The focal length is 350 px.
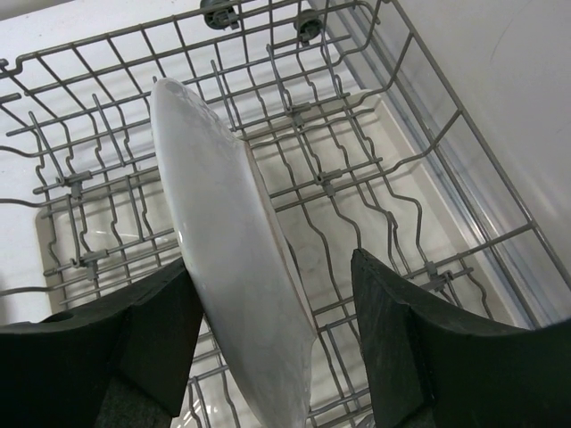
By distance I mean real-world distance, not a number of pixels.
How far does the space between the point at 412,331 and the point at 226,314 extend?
57 millimetres

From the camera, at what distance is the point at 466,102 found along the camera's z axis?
1.333 feet

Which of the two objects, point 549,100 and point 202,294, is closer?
point 202,294

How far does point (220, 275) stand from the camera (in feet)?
0.35

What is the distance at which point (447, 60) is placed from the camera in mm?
411

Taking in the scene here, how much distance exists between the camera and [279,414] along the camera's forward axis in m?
0.12

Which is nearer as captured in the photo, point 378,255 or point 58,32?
point 378,255

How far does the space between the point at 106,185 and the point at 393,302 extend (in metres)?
0.33

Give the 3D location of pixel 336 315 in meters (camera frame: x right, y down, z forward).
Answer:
(0.038, 0.091, 0.307)

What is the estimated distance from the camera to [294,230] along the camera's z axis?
33.4 cm

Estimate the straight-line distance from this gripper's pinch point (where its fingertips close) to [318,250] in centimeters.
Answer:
18.1

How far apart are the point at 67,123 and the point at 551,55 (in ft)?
1.55

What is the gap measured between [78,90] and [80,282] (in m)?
0.24

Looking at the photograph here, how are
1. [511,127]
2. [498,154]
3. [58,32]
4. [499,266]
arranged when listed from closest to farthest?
1. [499,266]
2. [511,127]
3. [498,154]
4. [58,32]

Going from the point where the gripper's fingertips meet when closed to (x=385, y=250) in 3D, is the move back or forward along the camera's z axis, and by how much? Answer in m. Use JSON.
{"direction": "forward", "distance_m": 0.179}

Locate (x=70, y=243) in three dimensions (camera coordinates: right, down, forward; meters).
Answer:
(-0.208, 0.030, 0.325)

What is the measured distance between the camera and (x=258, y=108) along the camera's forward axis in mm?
378

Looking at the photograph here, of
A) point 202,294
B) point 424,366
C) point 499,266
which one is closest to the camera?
point 424,366

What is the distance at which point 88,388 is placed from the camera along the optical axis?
6.4 cm

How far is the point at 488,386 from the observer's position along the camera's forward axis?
2.00 inches

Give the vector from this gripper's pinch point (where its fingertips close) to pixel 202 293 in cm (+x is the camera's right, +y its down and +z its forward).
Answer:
(-2.2, 0.6, -4.2)

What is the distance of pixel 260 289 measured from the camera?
0.11 meters

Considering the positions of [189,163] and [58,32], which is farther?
[58,32]

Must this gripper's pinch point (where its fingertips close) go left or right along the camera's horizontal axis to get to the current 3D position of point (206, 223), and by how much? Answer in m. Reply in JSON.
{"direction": "left", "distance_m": 0.021}

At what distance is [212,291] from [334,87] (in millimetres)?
329

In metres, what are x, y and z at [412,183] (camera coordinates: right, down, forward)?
(0.120, -0.028, 0.351)

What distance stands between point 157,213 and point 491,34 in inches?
14.54
